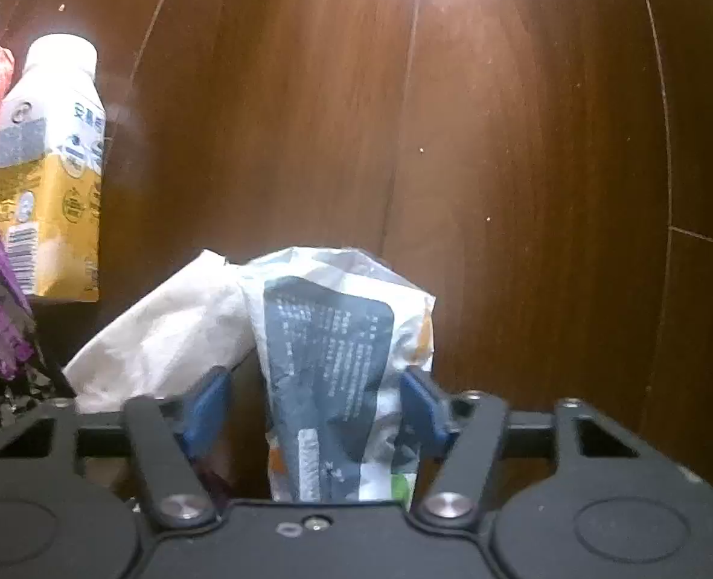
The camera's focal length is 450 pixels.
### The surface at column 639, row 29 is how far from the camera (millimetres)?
Roughly 199 millimetres.

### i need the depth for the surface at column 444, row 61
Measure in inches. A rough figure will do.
8 inches from the camera.

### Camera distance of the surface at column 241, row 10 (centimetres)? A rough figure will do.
Its depth is about 21 centimetres.

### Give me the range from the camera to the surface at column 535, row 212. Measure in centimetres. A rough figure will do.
20 centimetres.

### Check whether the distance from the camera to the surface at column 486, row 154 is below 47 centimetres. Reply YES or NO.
YES

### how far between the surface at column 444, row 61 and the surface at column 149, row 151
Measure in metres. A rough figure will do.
Just about 0.16 metres.

